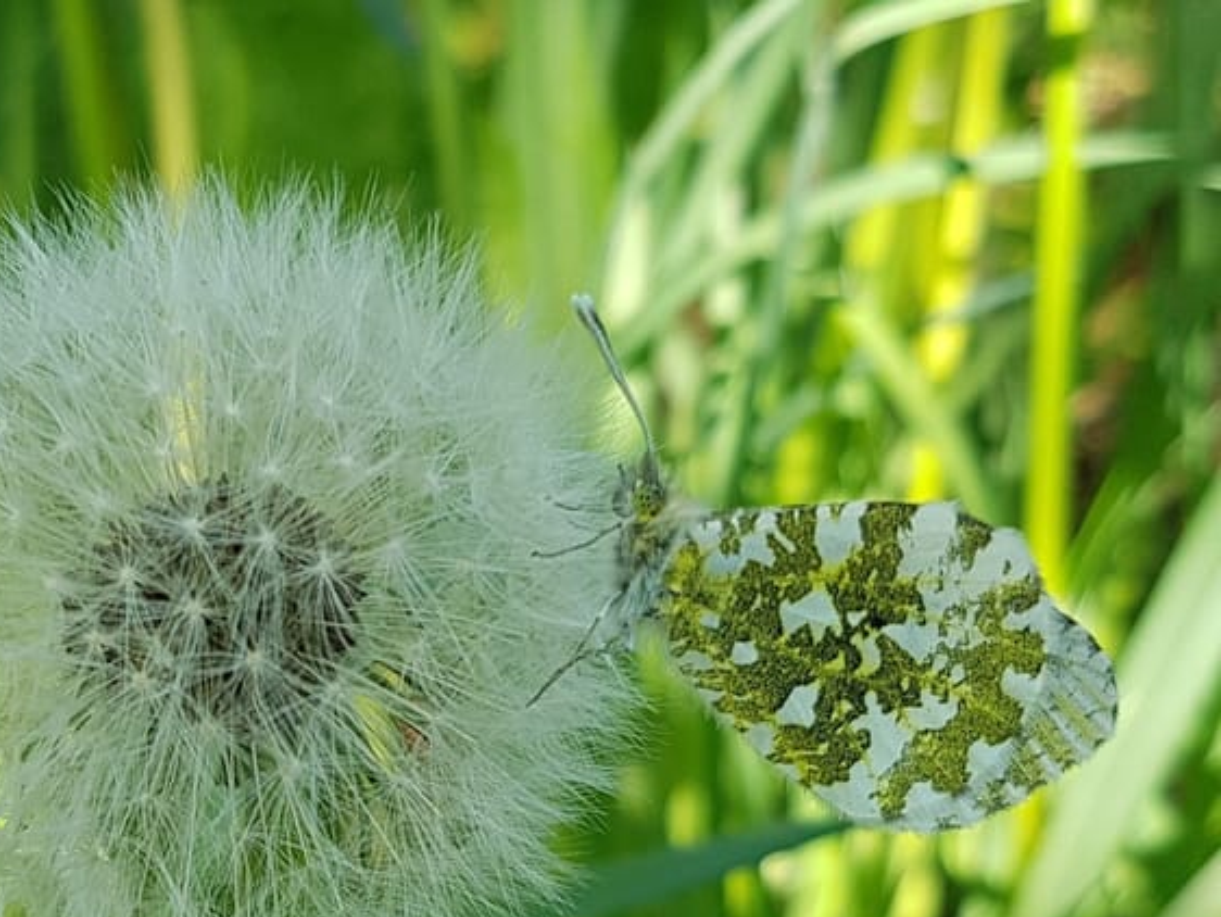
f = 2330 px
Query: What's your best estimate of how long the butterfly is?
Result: Around 2.5 centimetres, longest side.
